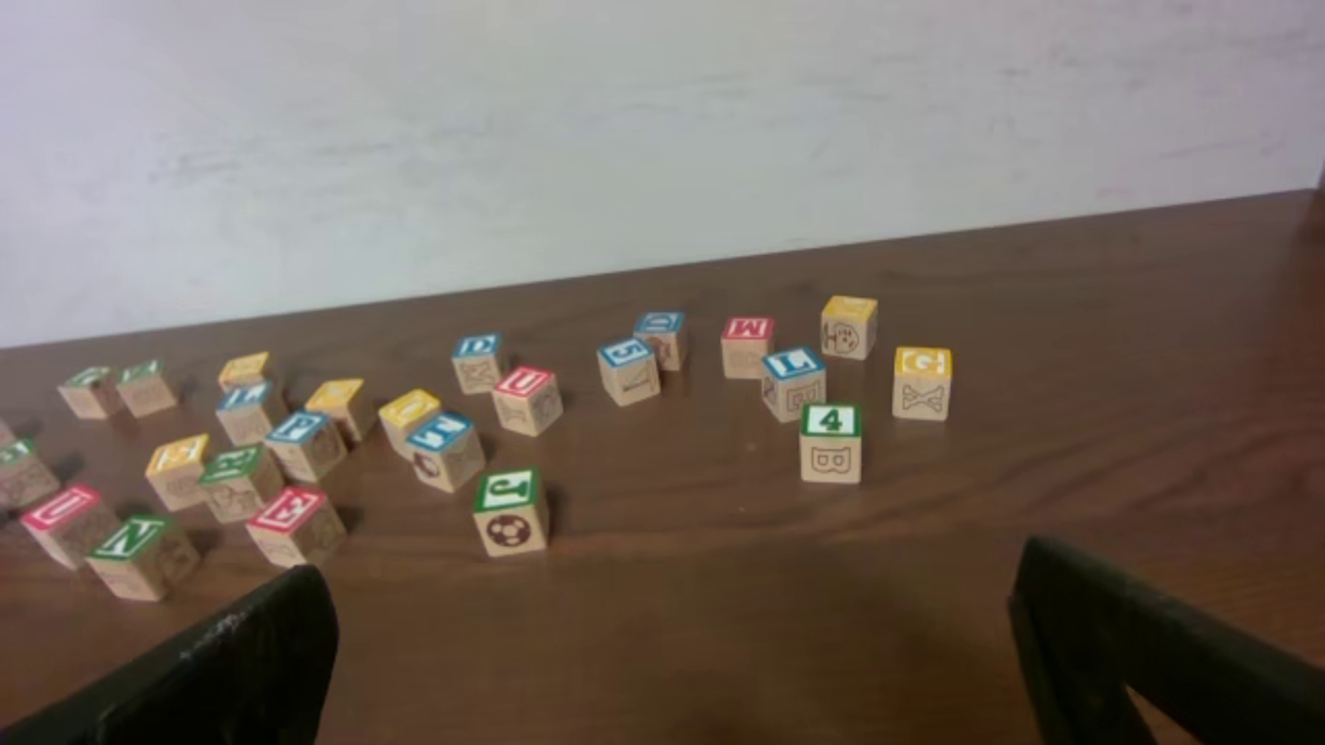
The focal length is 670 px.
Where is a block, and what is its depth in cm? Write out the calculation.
Pixel: (512, 520)
Edges: (503, 473), (518, 554)
Apparent span = sqrt((518 - 503)^2 + (554 - 473)^2) = 82 px
Real span: about 4.1 cm
Distance from the camera = focal length * real span / apparent span = 670 * 4.1 / 82 = 33.5 cm
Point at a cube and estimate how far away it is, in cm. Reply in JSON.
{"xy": [71, 524], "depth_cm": 36.2}
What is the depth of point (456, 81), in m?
0.54
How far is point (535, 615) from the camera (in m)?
0.30
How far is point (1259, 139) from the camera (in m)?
0.56
